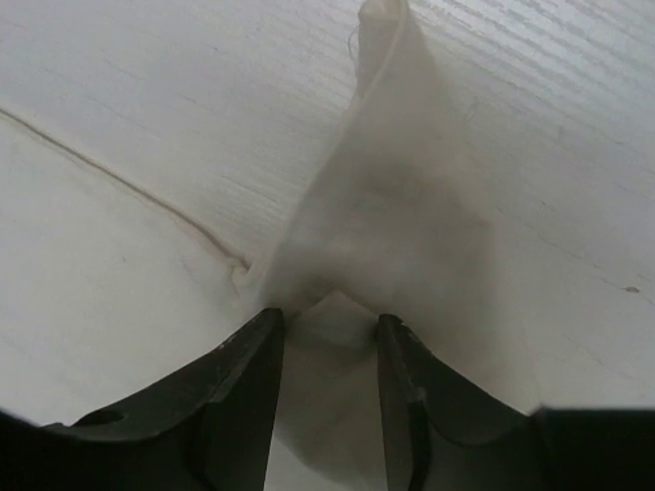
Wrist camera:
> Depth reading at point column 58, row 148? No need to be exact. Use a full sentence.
From the viewpoint of this photo, point column 58, row 148 is 15cm away.
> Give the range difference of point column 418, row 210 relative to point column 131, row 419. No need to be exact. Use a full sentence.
Compared with point column 131, row 419, point column 418, row 210 is farther from the lens by 7cm.
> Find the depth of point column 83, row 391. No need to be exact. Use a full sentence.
Along the camera's viewing axis, point column 83, row 391 is 18cm out.
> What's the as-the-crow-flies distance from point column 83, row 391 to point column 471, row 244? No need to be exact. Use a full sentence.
The Euclidean distance from point column 83, row 391 to point column 471, row 244 measures 14cm.
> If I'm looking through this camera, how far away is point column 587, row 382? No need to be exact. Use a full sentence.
Seen from the camera, point column 587, row 382 lies at a depth of 15cm.
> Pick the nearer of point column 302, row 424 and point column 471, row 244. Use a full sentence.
Between point column 302, row 424 and point column 471, row 244, the lens is nearest to point column 471, row 244.
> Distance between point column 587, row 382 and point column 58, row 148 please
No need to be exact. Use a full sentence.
From point column 587, row 382 to point column 58, row 148 it is 17cm.
